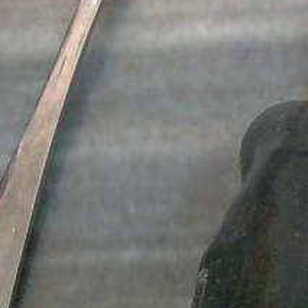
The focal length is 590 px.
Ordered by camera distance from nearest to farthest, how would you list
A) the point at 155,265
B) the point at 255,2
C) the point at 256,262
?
the point at 256,262 → the point at 155,265 → the point at 255,2

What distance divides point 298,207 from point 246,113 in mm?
52

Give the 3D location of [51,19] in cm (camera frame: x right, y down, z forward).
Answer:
(-2.4, -3.2, 14.0)

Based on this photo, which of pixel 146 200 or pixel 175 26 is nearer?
pixel 146 200

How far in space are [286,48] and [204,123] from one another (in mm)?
26

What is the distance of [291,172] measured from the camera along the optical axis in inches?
2.78

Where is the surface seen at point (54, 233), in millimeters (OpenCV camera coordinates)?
(-17, 13, 109)

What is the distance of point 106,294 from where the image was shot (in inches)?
4.00

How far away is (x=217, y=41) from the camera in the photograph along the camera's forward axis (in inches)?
5.01

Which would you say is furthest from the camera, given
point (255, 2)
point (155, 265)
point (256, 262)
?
point (255, 2)

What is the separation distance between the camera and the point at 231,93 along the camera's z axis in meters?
0.12

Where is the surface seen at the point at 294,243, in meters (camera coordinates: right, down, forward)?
(0.015, 0.010, 0.062)

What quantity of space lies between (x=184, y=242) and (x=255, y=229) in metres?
0.04

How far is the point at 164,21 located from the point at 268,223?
0.258 ft

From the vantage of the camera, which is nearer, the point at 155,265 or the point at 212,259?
the point at 212,259

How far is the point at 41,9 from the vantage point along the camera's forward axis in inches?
5.62

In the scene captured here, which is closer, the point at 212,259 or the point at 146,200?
the point at 212,259

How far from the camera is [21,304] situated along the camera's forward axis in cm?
10.3

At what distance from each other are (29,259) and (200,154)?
35mm

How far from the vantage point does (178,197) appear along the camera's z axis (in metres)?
0.11

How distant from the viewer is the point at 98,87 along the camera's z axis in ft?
0.41

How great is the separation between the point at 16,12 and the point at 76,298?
7.4 cm

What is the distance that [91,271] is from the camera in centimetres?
10.4
